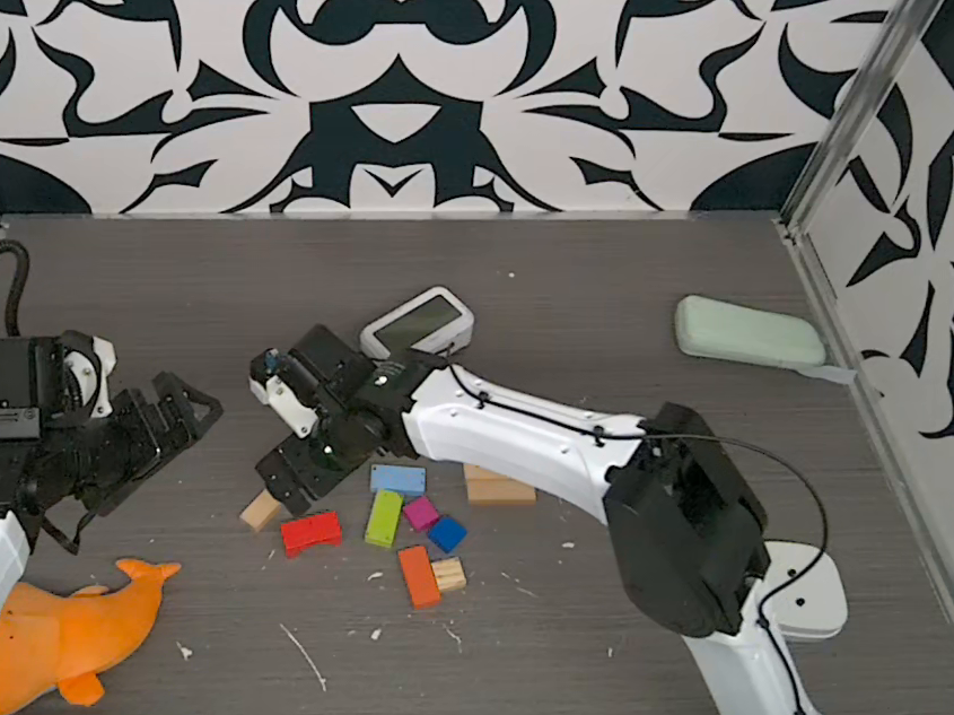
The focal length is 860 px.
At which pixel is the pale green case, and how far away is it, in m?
(706, 327), 1.087 m
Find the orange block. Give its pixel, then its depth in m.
(423, 590), 0.882 m
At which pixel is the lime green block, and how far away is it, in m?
(384, 516), 0.932 m
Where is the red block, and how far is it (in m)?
(308, 532), 0.904 m
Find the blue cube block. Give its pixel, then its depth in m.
(447, 532), 0.930 m
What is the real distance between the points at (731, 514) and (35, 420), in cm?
47.9
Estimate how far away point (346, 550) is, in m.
0.922
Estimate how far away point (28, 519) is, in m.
0.559
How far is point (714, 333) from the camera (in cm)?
108.0
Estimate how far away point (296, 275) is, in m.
1.276
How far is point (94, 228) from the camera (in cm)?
127.6
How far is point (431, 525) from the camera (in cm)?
92.8
